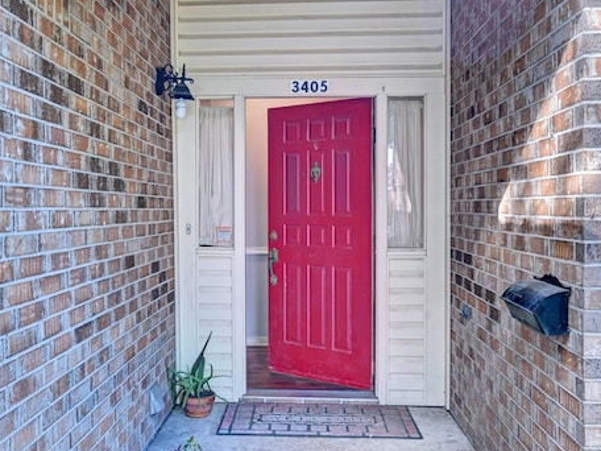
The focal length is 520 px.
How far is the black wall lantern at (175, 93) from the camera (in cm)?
313.1
